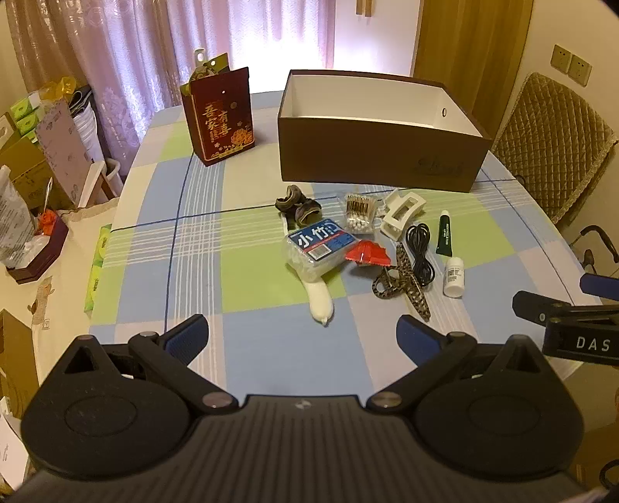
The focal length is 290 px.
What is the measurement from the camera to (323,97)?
0.577m

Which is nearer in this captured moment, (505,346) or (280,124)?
(505,346)

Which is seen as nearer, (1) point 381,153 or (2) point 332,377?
(2) point 332,377

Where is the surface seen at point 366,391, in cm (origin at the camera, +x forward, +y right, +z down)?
(26.9, 6.6, 15.2)

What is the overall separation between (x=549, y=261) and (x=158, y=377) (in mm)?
542

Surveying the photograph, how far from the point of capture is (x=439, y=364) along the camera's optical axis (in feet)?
0.238

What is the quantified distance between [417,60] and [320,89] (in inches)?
20.48

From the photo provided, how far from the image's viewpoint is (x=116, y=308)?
0.331 meters

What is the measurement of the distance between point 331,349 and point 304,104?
1.696ft

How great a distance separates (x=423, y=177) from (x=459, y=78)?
83.0 cm

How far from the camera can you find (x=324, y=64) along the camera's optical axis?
1042 mm

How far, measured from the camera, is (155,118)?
0.678 m

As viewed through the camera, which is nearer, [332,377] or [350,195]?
[332,377]

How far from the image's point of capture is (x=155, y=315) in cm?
32.6

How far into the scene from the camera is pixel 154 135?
61.2 cm

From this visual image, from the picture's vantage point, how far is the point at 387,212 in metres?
0.399

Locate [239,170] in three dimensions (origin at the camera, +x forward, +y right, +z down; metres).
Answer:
(0.499, -0.114, -0.137)

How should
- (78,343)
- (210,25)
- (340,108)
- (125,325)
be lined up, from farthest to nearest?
(210,25) > (340,108) > (125,325) > (78,343)

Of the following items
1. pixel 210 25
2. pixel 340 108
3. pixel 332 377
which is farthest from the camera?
pixel 210 25

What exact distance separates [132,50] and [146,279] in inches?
44.01

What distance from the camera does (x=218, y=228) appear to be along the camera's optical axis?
416mm

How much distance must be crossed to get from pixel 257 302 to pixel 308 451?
0.978 ft

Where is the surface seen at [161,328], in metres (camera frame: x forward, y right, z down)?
(0.314, -0.174, 0.101)
